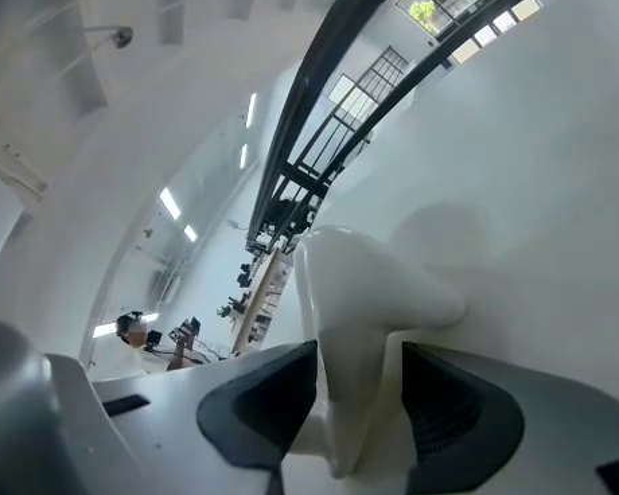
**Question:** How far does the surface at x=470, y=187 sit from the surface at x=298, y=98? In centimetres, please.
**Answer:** 56.6

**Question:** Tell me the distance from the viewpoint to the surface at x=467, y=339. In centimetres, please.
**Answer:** 7.9

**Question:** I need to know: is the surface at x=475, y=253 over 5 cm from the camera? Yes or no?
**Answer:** yes

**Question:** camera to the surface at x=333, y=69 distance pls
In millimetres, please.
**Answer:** 406

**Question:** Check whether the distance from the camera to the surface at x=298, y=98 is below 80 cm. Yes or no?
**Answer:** yes

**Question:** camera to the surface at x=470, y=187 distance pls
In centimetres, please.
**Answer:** 11.9

